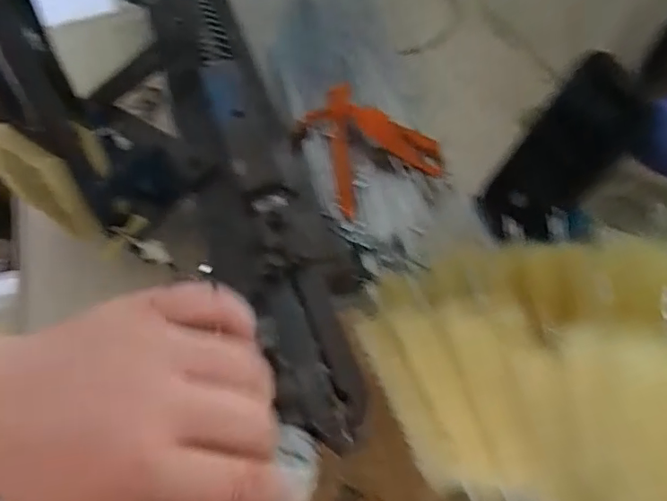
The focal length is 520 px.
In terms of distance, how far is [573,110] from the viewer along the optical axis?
0.409 meters

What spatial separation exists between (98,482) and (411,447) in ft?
0.689

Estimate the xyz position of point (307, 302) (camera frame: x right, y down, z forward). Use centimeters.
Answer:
(-1.4, 2.8, 27.8)

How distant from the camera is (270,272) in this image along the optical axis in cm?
28.7

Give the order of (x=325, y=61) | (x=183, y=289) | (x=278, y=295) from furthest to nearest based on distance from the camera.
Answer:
(x=325, y=61)
(x=278, y=295)
(x=183, y=289)

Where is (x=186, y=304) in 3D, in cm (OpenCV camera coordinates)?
(-5.8, 2.1, 20.2)

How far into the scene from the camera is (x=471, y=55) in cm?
62.7

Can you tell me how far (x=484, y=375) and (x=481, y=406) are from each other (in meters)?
0.019

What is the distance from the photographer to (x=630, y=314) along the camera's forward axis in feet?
0.821

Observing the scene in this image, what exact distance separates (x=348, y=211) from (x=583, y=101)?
202mm

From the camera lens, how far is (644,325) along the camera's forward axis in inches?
9.46

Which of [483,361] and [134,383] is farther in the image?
[483,361]

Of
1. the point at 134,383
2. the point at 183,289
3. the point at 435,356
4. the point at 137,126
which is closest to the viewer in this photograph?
the point at 134,383

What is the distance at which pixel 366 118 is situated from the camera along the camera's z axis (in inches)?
20.38

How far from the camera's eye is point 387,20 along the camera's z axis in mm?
683

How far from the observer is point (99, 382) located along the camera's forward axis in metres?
0.178

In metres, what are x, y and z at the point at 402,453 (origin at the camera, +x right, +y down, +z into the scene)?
(0.044, 0.130, 0.331)

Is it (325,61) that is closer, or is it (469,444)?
(469,444)

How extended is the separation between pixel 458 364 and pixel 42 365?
225 millimetres

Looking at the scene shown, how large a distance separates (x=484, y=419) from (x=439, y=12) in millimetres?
542

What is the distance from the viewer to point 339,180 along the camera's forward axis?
1.531 ft

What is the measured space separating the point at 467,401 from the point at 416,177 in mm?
249
